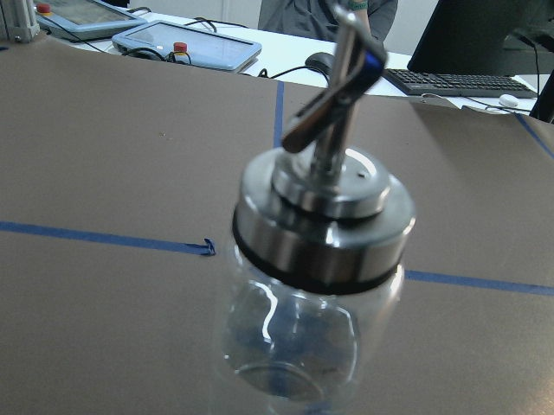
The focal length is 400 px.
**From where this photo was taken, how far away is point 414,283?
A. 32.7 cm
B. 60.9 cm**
A. 32.7 cm

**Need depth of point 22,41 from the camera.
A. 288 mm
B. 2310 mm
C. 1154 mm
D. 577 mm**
D. 577 mm

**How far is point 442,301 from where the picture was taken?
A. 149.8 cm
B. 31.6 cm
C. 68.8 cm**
B. 31.6 cm

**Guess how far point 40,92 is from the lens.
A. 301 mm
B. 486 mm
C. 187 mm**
B. 486 mm

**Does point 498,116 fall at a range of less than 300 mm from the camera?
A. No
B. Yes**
A. No

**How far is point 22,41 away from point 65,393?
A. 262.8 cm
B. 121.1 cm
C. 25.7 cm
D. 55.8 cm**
D. 55.8 cm

